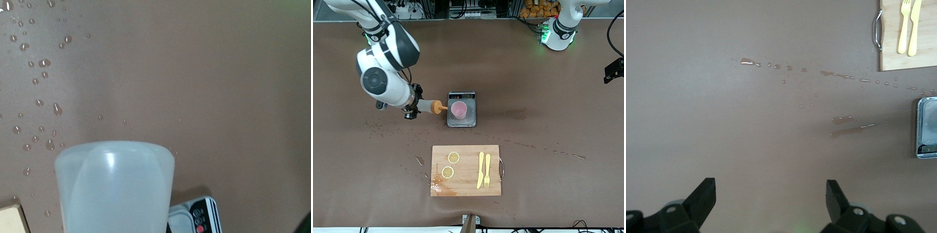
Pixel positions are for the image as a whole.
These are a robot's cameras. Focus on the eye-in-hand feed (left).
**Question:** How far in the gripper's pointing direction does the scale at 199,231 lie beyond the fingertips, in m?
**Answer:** Estimated 0.219 m.

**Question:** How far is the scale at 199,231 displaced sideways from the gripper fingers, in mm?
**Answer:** Just about 119 mm to the right.

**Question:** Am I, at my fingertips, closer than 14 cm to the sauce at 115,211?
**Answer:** Yes.

